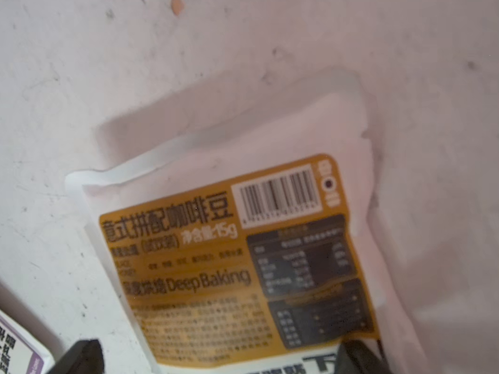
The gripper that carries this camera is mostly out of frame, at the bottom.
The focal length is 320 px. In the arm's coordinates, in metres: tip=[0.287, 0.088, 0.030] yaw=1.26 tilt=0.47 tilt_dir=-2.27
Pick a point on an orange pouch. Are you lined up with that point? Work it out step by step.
Orange pouch: at (227, 270)
Going straight down, the gripper lands at: (242, 334)
Offset right in the image ≈ -0.005 m
Offset up in the image ≈ 0.020 m
Image right, in the arm's axes = (cos(yaw), sin(yaw)) = (cos(1.26), sin(1.26)) = (0.306, 0.952)
Image up, in the arm's axes = (-sin(yaw), cos(yaw)) = (-0.952, 0.306)
Move = offset right × image right + offset up × image up = -0.005 × (0.306, 0.952) + 0.020 × (-0.952, 0.306) = (-0.021, 0.001) m
Target = tip + move = (0.287, 0.088) + (-0.021, 0.001) = (0.266, 0.089) m
Distance to move = √((-0.021)² + 0.001²) = 0.021 m
Lined up (within 0.02 m)? 0.021 ≥ 0.02, so no
